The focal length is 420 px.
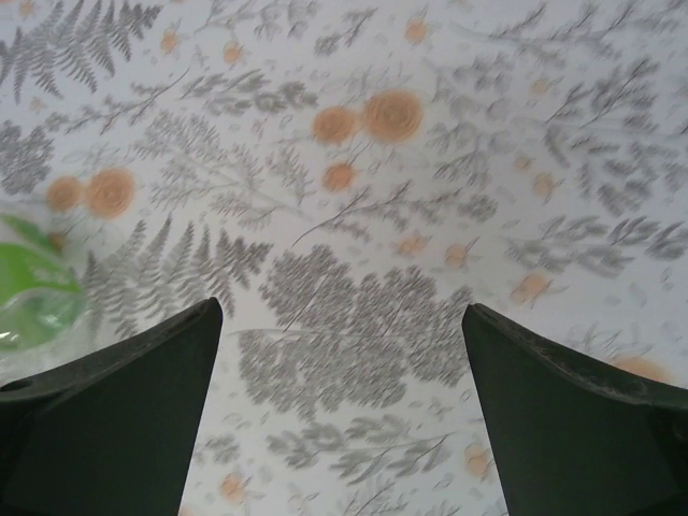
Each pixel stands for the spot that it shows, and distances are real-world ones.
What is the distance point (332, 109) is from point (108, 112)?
0.183 metres

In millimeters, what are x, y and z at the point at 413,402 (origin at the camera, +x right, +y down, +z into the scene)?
(39, 85, 246)

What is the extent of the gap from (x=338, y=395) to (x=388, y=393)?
0.030m

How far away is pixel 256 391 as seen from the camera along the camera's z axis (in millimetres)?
264

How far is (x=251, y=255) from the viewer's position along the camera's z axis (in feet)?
0.931

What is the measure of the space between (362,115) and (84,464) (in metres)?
0.262

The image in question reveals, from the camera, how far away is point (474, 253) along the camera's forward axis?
10.14 inches

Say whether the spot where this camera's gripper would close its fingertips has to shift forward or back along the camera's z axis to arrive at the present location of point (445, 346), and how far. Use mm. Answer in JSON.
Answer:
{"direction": "forward", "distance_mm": 100}

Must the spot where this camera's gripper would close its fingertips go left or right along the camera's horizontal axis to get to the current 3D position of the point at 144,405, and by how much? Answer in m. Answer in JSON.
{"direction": "left", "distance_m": 0.043}

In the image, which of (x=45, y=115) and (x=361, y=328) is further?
(x=45, y=115)

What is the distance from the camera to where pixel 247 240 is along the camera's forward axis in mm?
286

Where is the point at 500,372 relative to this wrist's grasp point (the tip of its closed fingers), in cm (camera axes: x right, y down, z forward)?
(4.3, 1.2, -3.7)

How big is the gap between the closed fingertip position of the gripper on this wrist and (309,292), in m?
0.124

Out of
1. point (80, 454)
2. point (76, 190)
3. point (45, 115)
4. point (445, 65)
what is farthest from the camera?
point (45, 115)

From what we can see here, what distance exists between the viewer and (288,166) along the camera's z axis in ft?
0.960

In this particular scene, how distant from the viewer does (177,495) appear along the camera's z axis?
0.369ft

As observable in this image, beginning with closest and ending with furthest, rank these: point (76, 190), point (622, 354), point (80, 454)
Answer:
point (80, 454) < point (622, 354) < point (76, 190)

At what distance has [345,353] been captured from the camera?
25.9cm

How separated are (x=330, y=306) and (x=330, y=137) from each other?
11.7 cm

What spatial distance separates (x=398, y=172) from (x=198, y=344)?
0.617 feet

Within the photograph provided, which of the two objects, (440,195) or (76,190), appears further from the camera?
(76,190)

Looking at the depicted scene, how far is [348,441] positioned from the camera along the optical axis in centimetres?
24.8

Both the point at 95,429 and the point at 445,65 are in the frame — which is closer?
the point at 95,429

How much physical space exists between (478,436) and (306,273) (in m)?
0.140

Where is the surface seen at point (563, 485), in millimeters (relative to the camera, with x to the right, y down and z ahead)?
(42, 44, 81)

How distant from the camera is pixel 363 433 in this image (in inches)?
9.73

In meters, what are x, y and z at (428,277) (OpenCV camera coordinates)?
(0.050, 0.013, 0.259)
